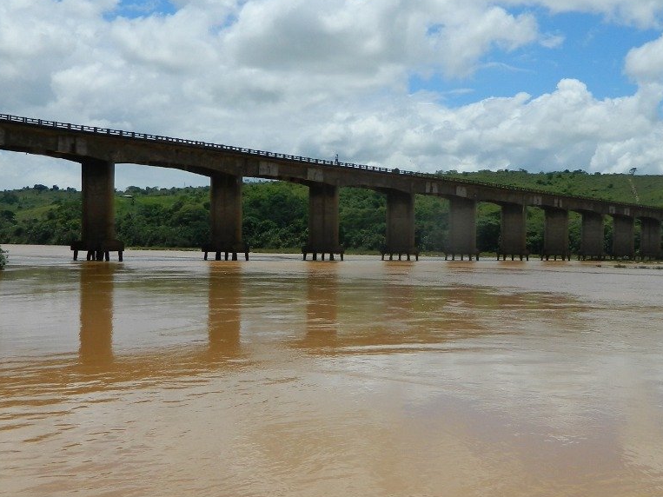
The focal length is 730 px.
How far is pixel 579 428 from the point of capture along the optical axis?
6.88 m

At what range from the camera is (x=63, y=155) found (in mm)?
53161

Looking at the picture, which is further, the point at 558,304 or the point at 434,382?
the point at 558,304

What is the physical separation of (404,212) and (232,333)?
65.0 metres

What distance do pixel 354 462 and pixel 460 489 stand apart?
1000mm

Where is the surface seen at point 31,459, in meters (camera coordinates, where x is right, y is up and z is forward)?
(-2.37, -1.69, 6.08)

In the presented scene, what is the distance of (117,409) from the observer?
7855 millimetres

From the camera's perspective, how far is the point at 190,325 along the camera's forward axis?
51.5 feet

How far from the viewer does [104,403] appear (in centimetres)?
814

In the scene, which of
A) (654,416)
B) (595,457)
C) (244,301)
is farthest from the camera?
(244,301)

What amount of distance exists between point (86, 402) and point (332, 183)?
61236mm

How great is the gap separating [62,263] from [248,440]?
4800 centimetres

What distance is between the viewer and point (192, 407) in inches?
310

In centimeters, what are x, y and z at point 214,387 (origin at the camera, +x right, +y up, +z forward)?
(-140, -169, 902)

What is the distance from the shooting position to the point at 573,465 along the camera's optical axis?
5.76 meters

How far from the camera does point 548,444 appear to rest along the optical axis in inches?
251

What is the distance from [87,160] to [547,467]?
2072 inches

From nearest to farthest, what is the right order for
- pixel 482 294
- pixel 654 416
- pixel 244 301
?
pixel 654 416
pixel 244 301
pixel 482 294

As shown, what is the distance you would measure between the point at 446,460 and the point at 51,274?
33.7m

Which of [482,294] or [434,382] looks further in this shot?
[482,294]

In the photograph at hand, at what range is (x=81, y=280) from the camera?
31421mm

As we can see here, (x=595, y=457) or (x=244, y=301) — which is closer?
(x=595, y=457)

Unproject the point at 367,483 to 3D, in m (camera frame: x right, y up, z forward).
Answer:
(0.27, -1.77, 5.42)
